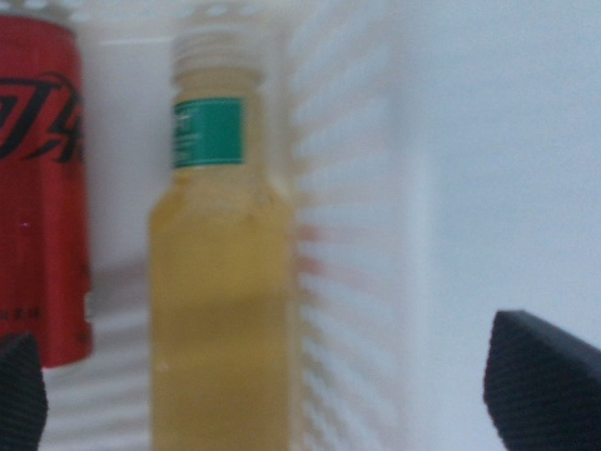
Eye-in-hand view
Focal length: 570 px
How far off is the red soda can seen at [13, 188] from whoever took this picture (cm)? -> Approximately 22.0 cm.
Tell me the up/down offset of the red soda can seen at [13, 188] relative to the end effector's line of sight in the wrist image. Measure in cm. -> 0.3 cm up.
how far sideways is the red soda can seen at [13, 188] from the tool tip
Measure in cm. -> 9.1 cm left.
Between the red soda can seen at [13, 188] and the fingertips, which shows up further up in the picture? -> The red soda can seen at [13, 188].
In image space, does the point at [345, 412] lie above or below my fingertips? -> Below.
